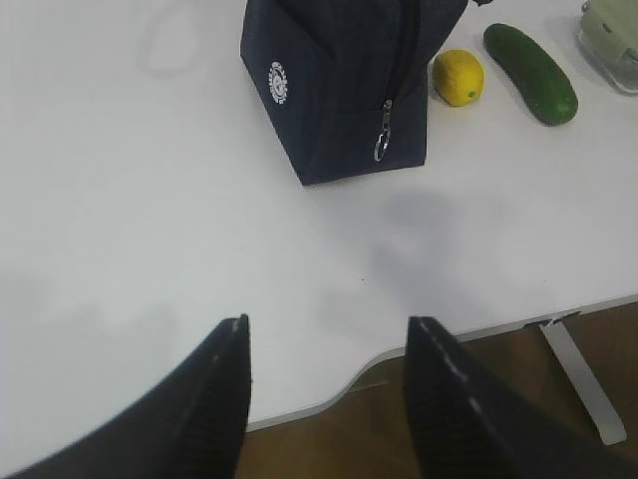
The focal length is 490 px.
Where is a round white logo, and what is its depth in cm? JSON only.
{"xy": [277, 82], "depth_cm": 40.1}
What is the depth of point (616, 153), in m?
0.470
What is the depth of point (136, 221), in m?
0.375
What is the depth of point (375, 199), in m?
0.409
